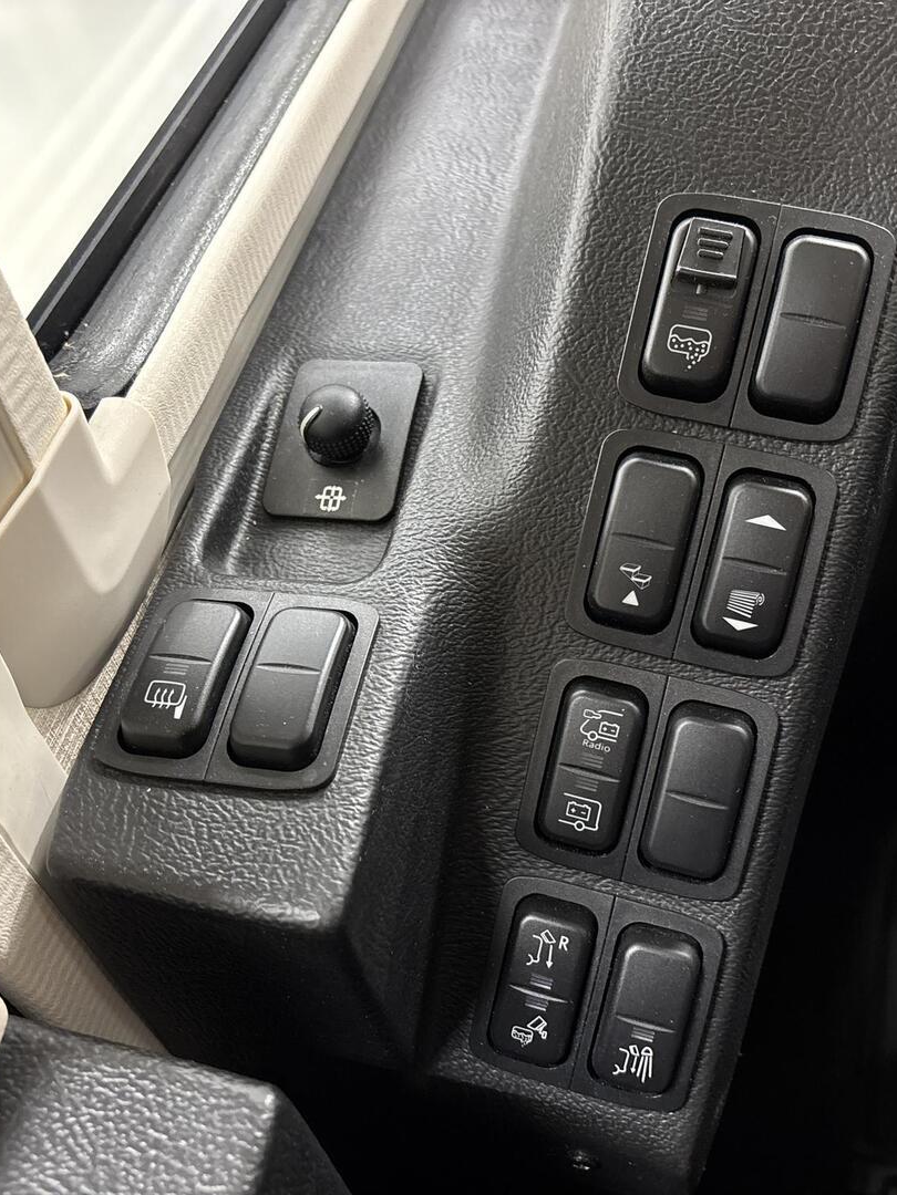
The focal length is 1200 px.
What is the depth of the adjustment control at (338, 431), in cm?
34.6
